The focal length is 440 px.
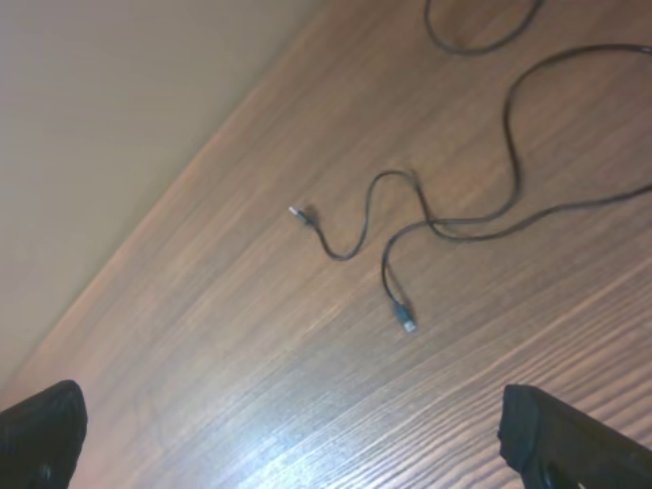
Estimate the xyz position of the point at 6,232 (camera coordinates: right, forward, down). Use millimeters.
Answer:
(-501, 656, -18)

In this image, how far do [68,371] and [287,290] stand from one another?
0.496 meters

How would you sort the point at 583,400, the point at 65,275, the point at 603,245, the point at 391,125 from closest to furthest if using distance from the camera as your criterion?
the point at 583,400 < the point at 603,245 < the point at 391,125 < the point at 65,275

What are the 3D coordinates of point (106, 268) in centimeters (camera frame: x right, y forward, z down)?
(-39.2, 76.2, 4.2)

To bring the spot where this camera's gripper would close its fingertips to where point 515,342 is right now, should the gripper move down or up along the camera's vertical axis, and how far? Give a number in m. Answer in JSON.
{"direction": "down", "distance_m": 0.040}

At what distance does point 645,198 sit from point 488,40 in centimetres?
21.5

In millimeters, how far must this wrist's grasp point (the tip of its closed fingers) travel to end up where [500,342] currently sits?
291

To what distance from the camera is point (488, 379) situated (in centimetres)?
34.3

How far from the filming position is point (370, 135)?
0.491 metres

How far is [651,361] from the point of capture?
0.954ft

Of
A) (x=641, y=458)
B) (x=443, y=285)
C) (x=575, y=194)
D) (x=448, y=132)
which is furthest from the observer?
(x=448, y=132)

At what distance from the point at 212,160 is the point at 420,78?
0.336 meters

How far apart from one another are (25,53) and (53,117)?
8.8 cm

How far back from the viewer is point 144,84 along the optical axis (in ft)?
1.971

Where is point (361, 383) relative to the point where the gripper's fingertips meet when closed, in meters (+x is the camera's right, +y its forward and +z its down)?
(0.038, 0.309, 0.092)

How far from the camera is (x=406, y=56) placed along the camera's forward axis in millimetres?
493

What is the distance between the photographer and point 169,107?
0.639 m

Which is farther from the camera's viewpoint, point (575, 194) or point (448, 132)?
point (448, 132)

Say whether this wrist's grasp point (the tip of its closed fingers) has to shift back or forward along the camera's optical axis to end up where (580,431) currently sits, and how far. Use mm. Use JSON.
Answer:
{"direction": "back", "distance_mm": 20}

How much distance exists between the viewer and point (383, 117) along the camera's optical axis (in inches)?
19.14

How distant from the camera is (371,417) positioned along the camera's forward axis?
15.29 inches

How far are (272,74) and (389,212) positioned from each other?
324mm

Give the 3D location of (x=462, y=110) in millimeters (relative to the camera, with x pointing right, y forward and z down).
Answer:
(130, 430, -129)

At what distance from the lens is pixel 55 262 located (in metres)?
0.732

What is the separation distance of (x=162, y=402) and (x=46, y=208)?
1.174ft

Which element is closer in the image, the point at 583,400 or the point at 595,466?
the point at 595,466

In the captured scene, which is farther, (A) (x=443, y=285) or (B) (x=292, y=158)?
(B) (x=292, y=158)
